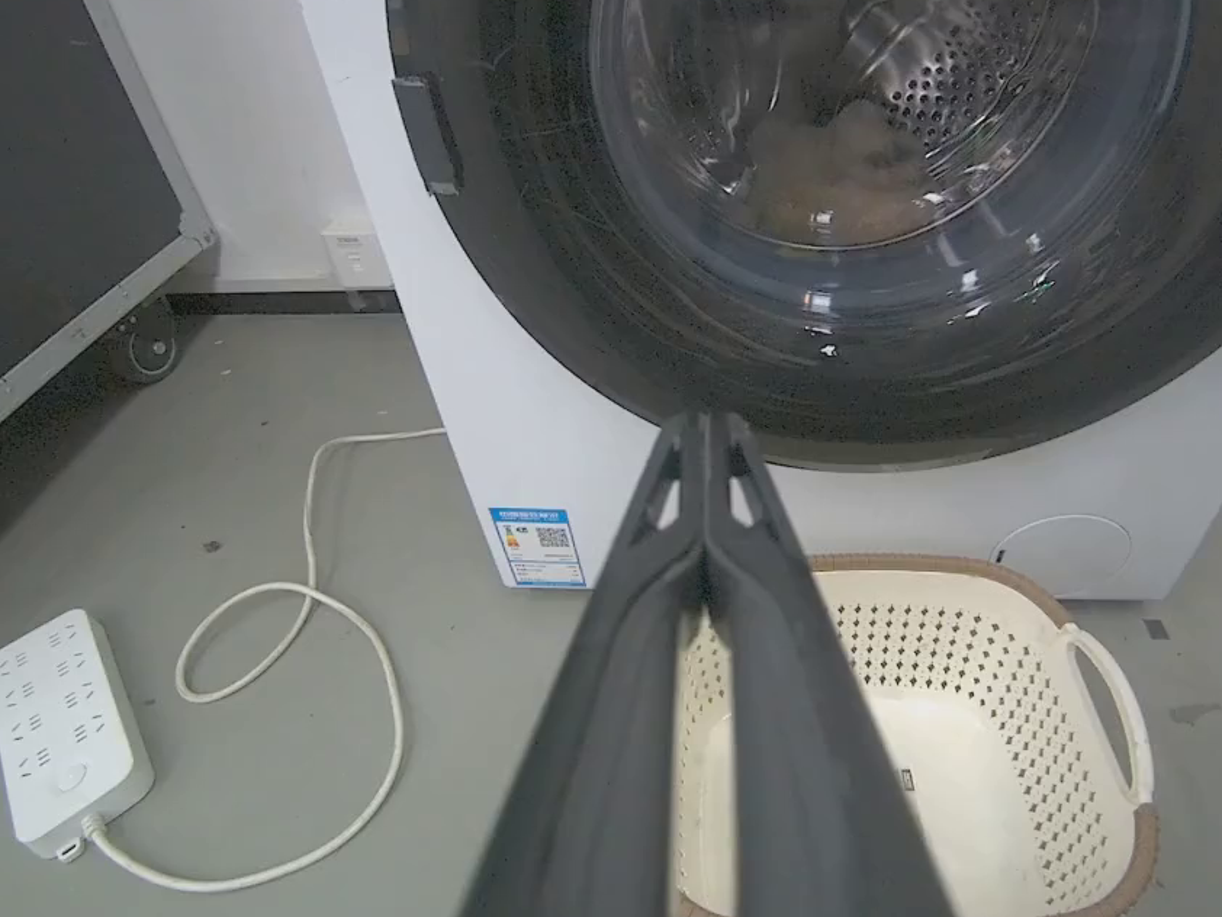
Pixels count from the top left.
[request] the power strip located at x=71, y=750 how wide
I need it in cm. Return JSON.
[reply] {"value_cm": 11.2}
